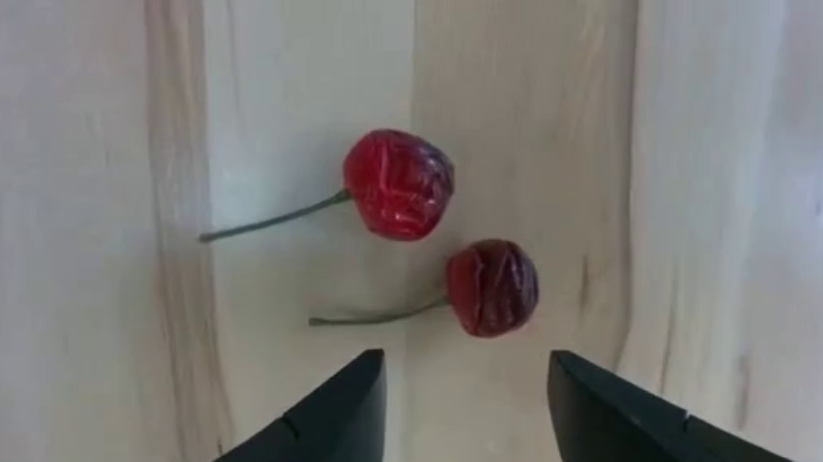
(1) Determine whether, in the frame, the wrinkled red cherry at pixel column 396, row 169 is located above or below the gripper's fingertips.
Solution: Above
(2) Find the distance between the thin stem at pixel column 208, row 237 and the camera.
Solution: About 11.6 centimeters
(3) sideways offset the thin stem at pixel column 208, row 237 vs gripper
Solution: Left by 6.1 centimeters
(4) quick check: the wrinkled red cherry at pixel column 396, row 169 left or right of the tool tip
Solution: Left
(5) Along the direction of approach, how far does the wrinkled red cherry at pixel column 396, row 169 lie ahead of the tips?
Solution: About 0.8 centimeters
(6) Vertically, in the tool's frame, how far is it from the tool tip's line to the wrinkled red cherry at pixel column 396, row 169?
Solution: Up by 4.1 centimeters
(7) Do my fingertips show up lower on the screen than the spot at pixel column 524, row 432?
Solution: No
